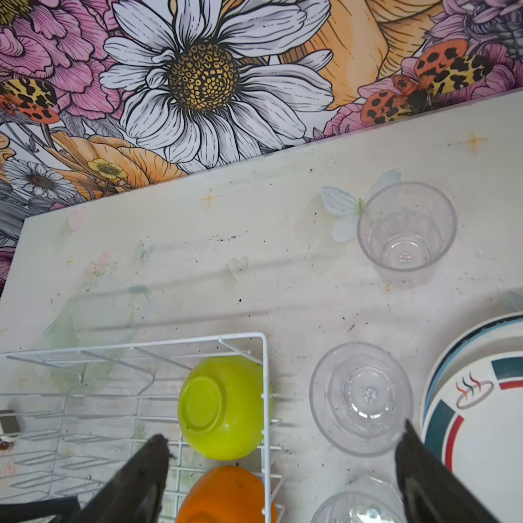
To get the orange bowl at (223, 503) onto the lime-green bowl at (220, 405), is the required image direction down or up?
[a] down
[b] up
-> b
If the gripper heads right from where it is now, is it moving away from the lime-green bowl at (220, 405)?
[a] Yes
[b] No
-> a
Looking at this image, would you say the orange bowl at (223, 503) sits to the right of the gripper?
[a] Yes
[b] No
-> b
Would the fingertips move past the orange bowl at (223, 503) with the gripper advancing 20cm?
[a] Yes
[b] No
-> a
